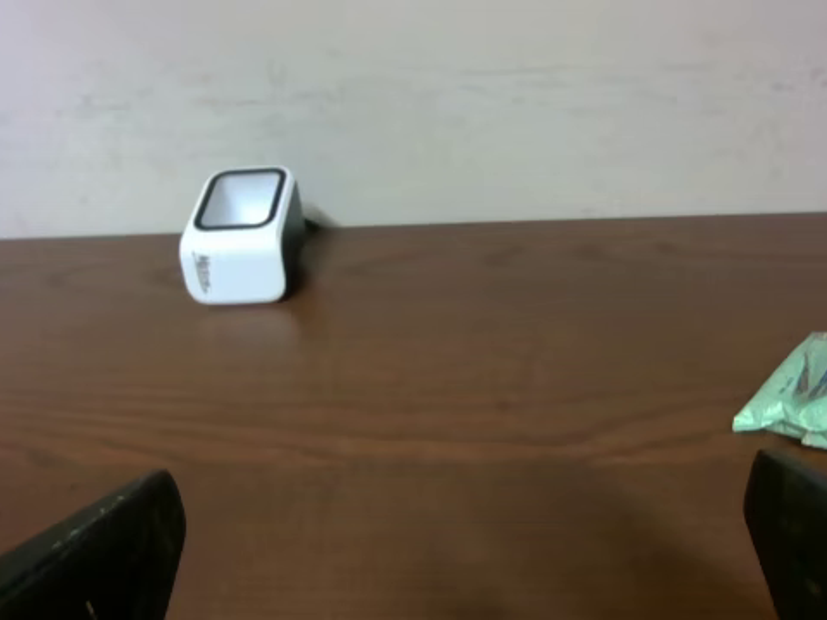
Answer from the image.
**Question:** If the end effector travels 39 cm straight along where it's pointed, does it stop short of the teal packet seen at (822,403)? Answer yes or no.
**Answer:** No

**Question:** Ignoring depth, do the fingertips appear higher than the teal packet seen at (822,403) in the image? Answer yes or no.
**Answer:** No

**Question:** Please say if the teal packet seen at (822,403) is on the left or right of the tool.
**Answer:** right

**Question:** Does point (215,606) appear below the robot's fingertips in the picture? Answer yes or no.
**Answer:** Yes

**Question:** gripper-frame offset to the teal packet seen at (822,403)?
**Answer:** 20.5 cm right; 10.6 cm down; 18.8 cm forward

